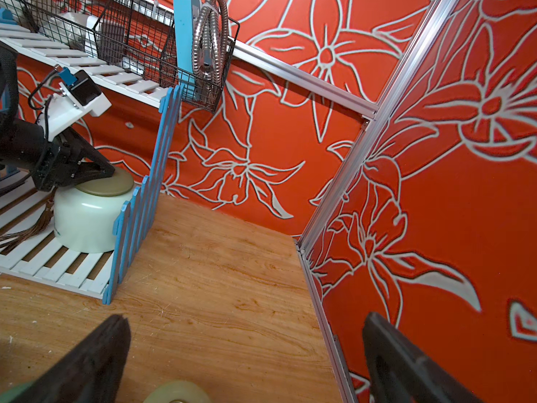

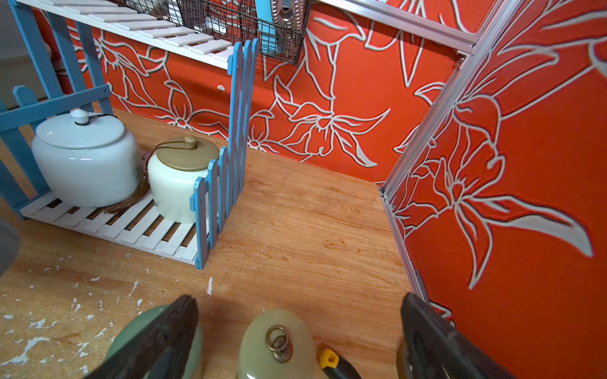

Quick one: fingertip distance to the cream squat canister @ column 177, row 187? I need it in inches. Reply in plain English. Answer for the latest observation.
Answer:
Measured from the fingertips, the cream squat canister @ column 177, row 187 is 12.4 in away.
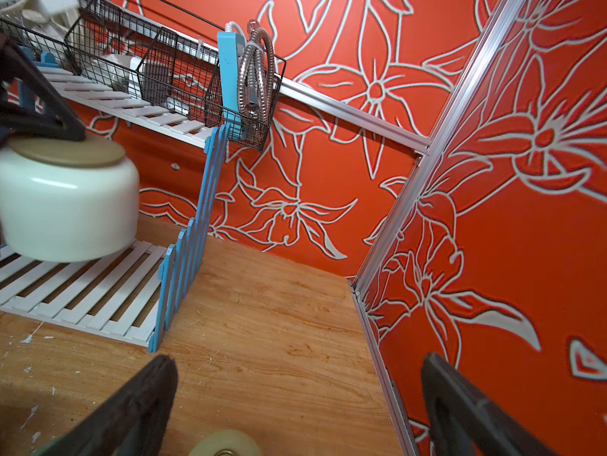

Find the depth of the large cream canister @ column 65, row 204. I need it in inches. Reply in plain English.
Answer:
The large cream canister @ column 65, row 204 sits 10.6 in from the camera.
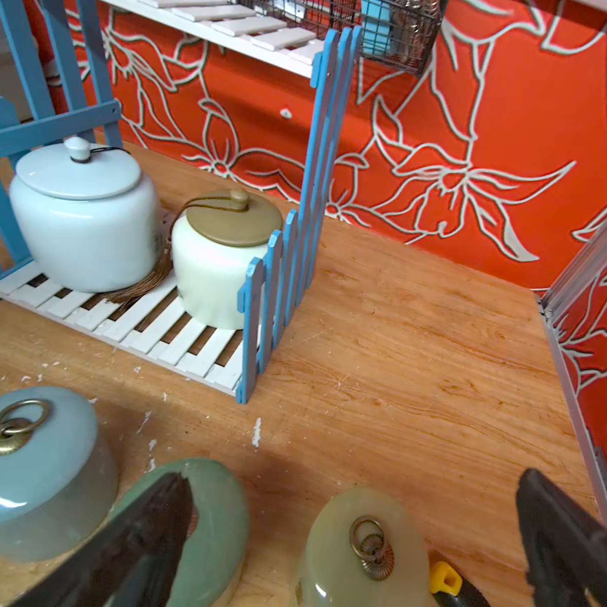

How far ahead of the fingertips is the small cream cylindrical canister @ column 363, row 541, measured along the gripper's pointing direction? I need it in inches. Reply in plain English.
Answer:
Looking down the gripper's axis, the fingertips are behind the small cream cylindrical canister @ column 363, row 541 by 2.6 in.
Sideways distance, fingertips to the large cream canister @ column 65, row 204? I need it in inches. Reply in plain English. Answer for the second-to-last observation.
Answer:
The horizontal offset in the image from the tool tip to the large cream canister @ column 65, row 204 is 9.7 in left.
